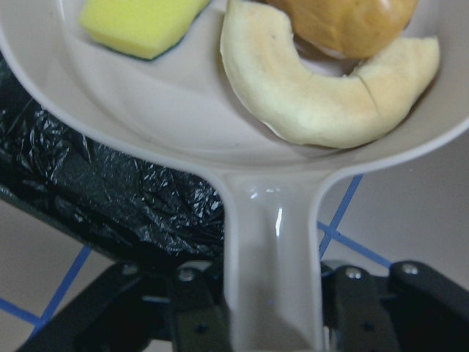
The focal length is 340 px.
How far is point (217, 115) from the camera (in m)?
0.173
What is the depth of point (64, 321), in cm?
8.4
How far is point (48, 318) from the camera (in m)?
0.352
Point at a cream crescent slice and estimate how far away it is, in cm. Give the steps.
Pixel: (308, 96)
Edges: (222, 63), (415, 100)
Size in the image = sqrt((415 - 222)**2 + (100 - 63)**2) = 197 px
Physical size ~ 9.2 cm
Distance from the camera = focal length * physical size / size in the image = 340 * 9.2 / 197 = 15.9 cm
